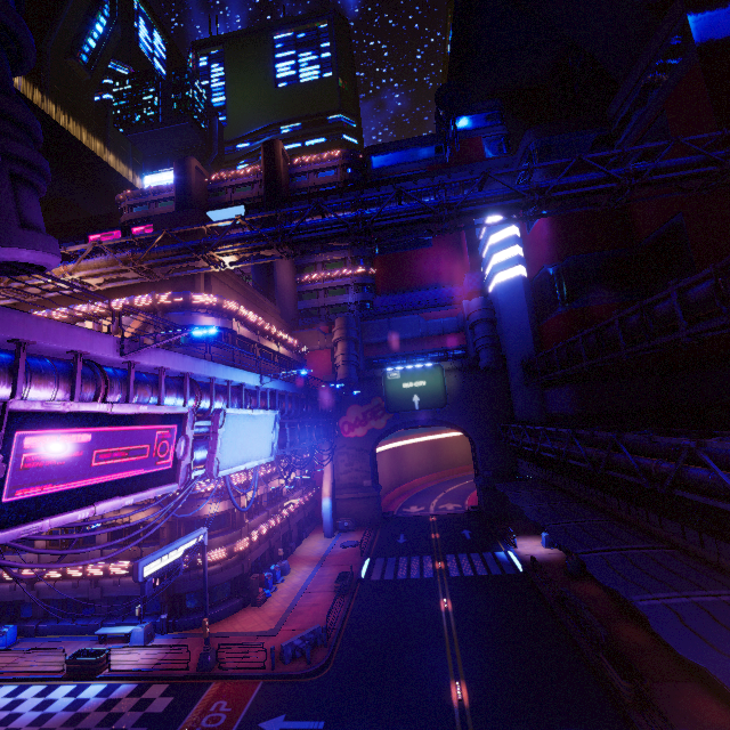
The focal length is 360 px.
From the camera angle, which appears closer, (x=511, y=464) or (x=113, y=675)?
(x=113, y=675)

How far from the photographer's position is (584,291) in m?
35.2

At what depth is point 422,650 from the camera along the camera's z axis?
65.1 ft

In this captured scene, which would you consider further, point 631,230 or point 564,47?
point 564,47

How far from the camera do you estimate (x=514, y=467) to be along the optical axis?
4234 cm

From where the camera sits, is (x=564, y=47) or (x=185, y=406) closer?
(x=185, y=406)

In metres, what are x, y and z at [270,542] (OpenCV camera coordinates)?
(-8.27, 15.58, 32.06)

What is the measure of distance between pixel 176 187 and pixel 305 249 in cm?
4828

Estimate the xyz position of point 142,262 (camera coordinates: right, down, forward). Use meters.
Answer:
(-14.35, -6.57, 23.48)

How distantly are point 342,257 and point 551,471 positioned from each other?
41474 mm

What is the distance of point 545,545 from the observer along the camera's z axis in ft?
104

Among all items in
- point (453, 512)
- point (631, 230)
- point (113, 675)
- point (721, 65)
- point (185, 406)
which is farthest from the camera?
point (453, 512)

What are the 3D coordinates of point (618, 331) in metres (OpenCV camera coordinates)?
(15.21, -2.02, 21.88)

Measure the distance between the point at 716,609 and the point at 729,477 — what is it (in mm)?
3989

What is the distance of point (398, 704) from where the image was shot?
16.3 m

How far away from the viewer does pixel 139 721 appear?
55.1ft

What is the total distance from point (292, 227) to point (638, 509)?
80.6 ft

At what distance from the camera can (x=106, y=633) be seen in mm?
23266

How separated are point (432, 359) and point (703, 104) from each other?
1267 inches

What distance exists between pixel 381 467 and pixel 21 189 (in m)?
52.1

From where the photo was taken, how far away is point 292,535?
39.2 m

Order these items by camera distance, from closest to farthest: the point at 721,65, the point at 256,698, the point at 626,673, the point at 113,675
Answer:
the point at 626,673
the point at 256,698
the point at 113,675
the point at 721,65

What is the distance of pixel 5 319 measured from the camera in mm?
8414
